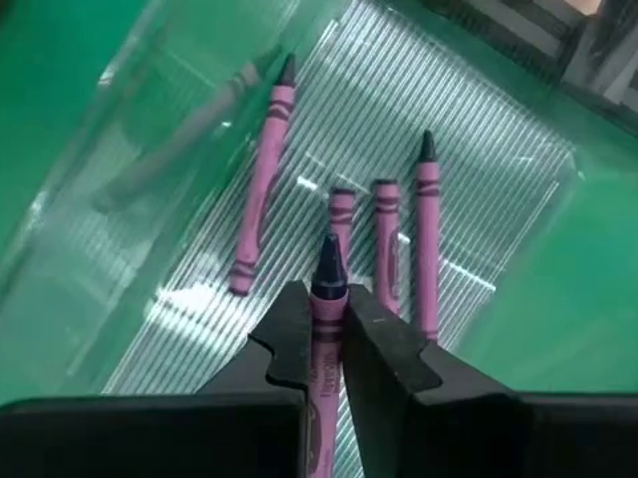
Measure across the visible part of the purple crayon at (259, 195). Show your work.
Actual size ≈ 9.3 cm
Edges: (238, 295), (291, 55)
Size in the image = sqrt((291 - 238)^2 + (295 - 55)^2) = 246 px
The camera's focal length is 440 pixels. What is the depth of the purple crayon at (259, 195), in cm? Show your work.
Depth = focal length * actual size / size in the image = 440 * 9.3 / 246 = 16.6 cm
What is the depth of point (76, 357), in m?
0.176
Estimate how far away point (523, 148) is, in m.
0.177
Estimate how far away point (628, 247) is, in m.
0.193
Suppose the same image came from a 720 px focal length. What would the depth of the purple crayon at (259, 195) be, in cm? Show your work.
Depth = focal length * actual size / size in the image = 720 * 9.3 / 246 = 27.2 cm
